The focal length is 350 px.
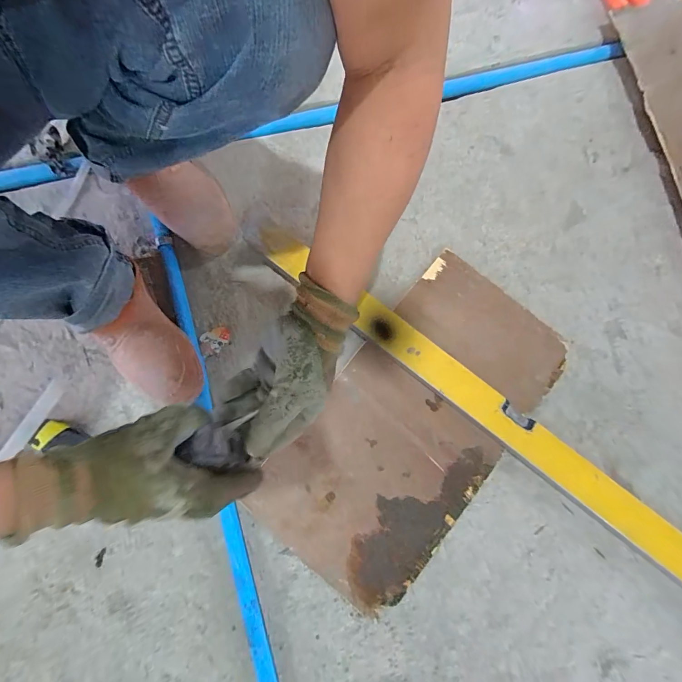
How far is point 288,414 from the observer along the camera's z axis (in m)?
0.304

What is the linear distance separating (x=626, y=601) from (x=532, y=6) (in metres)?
0.966

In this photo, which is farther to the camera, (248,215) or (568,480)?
(248,215)

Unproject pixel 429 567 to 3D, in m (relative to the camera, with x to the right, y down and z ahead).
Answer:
(0.109, 0.278, 0.425)

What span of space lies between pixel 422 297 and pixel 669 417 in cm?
37.5

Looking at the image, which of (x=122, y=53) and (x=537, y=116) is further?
(x=537, y=116)

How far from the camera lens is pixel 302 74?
0.772 ft

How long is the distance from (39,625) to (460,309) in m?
0.644

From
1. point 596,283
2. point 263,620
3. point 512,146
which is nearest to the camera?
point 263,620

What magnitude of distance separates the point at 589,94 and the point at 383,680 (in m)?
0.919

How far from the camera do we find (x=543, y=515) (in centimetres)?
44.2

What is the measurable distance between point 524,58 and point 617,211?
0.339 meters

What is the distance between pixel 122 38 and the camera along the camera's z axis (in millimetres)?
215

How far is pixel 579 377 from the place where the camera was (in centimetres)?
49.4

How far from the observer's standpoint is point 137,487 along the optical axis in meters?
0.254

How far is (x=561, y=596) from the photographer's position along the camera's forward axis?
425mm

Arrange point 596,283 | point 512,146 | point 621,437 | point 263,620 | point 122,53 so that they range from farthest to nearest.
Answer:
point 512,146 > point 596,283 > point 621,437 > point 263,620 > point 122,53

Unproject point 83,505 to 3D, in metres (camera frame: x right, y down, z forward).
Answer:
(-0.179, 0.115, 0.241)

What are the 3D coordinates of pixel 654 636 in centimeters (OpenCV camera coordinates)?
(37.8, 35.7, 41.9)

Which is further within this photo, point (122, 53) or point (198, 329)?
point (198, 329)

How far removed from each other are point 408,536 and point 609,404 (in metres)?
0.332

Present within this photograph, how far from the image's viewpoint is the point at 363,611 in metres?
0.412

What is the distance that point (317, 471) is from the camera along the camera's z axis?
1.471ft
